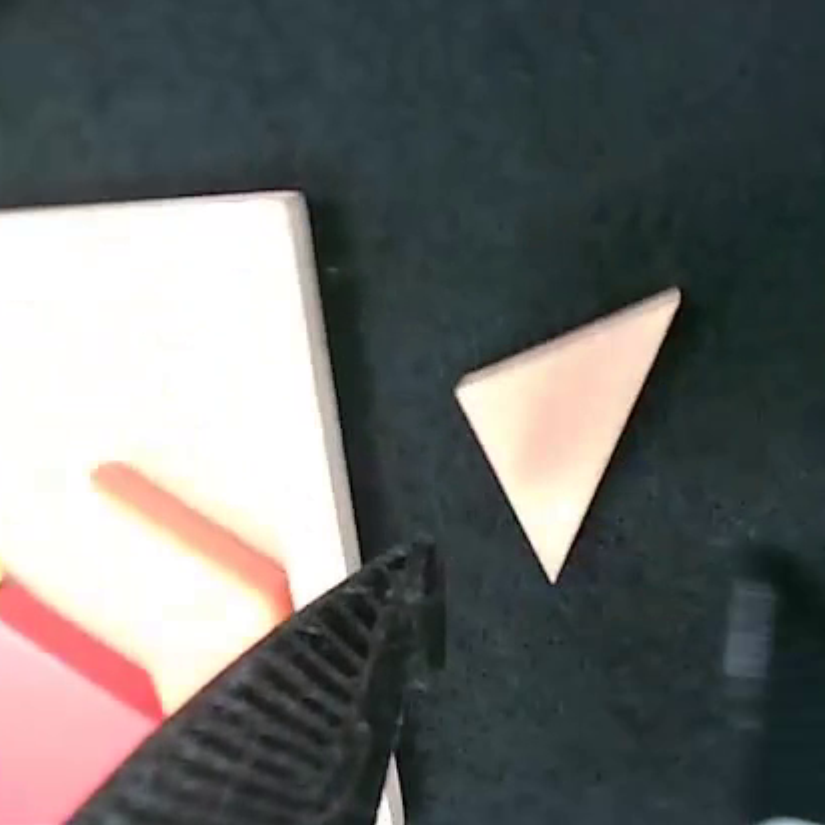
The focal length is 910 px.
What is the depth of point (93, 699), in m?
0.157
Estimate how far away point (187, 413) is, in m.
0.139
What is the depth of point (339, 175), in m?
0.125
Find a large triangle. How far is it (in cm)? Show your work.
Pixel: (547, 409)
Opposite edges: (472, 373), (619, 438)
Apparent span = sqrt((619 - 472)^2 + (438 - 373)^2) = 161 px
True span ≈ 2.4 cm
Depth = focal length * true span / apparent span = 910 * 2.4 / 161 = 13.6 cm
